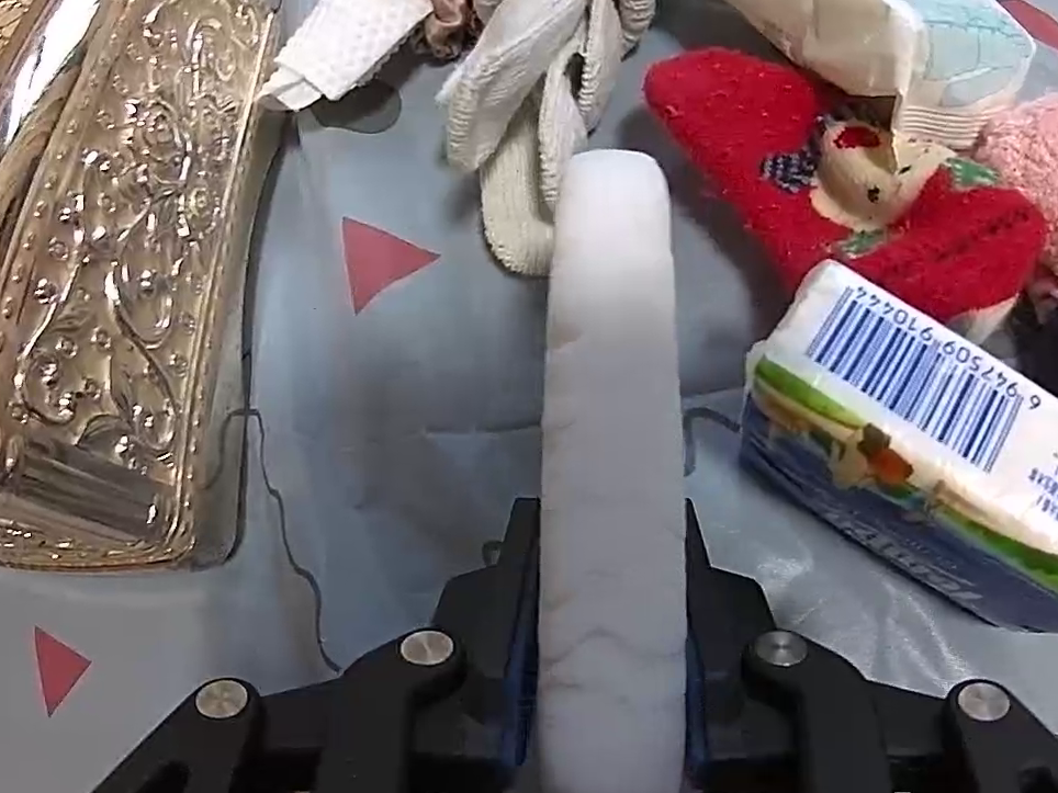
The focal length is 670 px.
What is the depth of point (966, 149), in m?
0.135
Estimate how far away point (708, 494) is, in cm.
13.7
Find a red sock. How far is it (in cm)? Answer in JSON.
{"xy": [792, 155], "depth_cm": 14.6}
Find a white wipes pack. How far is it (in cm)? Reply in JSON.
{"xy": [847, 1], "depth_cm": 12.8}
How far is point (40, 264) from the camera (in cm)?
8.7
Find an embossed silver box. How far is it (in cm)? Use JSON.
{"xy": [35, 275], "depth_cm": 8.5}
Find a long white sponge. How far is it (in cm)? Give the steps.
Location: (611, 363)
Edge pixels: (541, 485), (684, 487)
Size in pixels = sqrt((684 - 541)^2 + (487 - 485)^2) = 143 px
Real size: about 2.0 cm
Depth = focal length * real size / size in pixels = 670 * 2.0 / 143 = 9.4 cm
